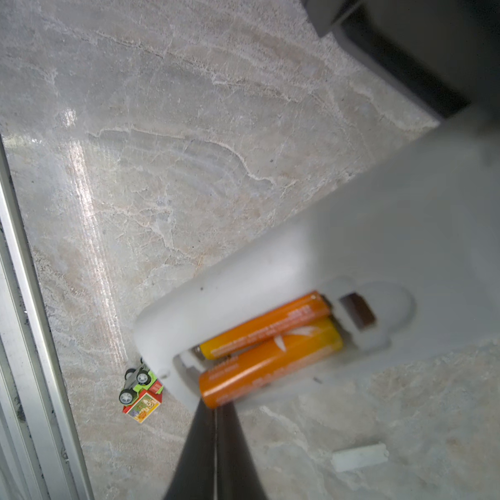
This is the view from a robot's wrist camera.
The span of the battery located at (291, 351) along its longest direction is 4.4cm.
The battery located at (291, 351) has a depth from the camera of 7.9cm.
